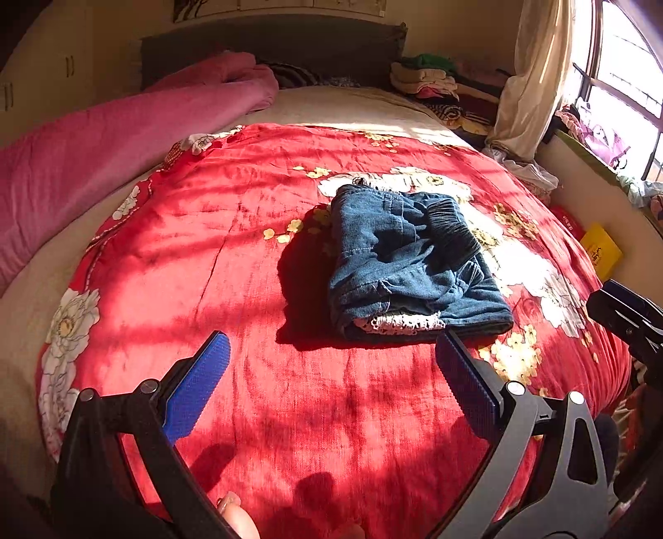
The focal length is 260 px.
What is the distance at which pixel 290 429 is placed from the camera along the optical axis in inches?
6.12

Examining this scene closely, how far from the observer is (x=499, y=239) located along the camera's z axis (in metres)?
0.338

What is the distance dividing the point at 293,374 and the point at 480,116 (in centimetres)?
194.0

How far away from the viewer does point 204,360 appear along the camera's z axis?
8.6cm

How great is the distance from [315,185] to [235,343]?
0.258 m

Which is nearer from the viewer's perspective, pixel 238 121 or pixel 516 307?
pixel 516 307

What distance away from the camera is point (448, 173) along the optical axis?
48.6cm

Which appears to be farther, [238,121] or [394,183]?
[238,121]

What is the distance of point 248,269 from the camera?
25.5cm

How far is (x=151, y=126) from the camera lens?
1.328 ft

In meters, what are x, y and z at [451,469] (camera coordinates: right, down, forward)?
(0.094, 0.161, 0.135)

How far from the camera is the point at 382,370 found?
7.44 inches

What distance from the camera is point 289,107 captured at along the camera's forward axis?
840 millimetres

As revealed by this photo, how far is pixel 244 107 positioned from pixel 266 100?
0.584 ft

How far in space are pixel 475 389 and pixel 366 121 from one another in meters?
0.874

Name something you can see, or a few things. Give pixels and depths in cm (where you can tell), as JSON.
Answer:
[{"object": "red flowered bedspread", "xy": [207, 257], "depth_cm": 26.2}, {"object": "pink rolled quilt", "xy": [104, 145]}, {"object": "curtain", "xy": [535, 75]}, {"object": "yellow box", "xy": [601, 249]}]

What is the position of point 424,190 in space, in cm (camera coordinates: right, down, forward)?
(15.9, -12.7, 40.1)

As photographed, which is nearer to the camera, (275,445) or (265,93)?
(275,445)
